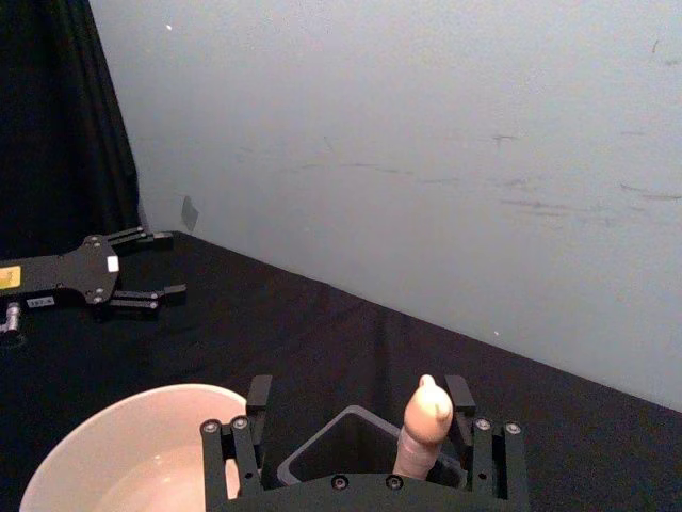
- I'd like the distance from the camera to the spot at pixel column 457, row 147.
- Around 42.2 cm
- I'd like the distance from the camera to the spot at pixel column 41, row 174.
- Around 84.5 cm
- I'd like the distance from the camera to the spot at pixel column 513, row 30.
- Around 35.5 cm
